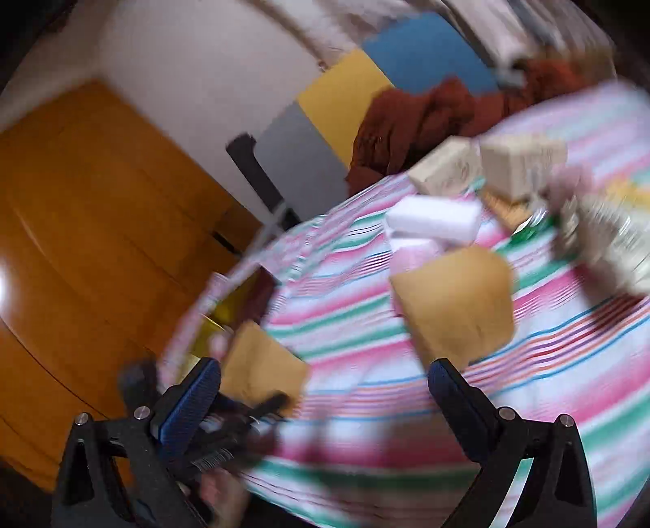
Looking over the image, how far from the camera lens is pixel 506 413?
6.0 cm

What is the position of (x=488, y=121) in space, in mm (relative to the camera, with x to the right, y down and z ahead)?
(288, -287, 295)

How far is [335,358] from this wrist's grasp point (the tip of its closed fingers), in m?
0.13

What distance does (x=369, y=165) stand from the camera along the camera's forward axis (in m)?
0.51

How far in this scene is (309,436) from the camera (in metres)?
0.20

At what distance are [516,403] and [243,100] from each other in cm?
156.0

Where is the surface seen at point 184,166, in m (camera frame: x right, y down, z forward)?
(-0.926, -0.784, 1.334)

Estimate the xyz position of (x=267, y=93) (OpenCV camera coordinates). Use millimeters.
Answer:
(-299, -1018, 1014)

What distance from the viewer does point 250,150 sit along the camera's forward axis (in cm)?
118.4

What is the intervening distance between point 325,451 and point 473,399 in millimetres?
154

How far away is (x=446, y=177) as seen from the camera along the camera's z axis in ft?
0.87

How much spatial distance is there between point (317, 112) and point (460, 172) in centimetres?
85.4

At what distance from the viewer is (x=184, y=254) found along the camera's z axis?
1.21 meters

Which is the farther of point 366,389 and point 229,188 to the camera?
point 229,188

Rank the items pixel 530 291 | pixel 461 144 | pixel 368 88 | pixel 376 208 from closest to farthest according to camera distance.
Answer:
pixel 530 291 < pixel 461 144 < pixel 376 208 < pixel 368 88

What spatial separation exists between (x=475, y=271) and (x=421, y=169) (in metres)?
0.21

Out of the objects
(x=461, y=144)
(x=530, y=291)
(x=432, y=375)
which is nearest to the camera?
(x=432, y=375)

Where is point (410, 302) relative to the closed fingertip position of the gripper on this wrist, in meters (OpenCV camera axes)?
(0.055, -0.025, 0.025)

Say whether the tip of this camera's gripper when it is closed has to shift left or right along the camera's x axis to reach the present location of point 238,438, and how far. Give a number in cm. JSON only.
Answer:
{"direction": "left", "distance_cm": 7.0}

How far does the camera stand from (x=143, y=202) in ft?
3.50

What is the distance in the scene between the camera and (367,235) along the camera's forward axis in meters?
0.37

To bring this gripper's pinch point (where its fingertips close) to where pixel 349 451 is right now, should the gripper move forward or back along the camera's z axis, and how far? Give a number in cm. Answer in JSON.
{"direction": "forward", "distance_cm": 3.5}

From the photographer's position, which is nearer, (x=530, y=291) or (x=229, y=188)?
(x=530, y=291)

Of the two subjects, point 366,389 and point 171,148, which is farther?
point 171,148

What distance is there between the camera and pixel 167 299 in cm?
106.3

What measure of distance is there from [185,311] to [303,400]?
1.12 m

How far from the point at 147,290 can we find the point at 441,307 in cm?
125.2
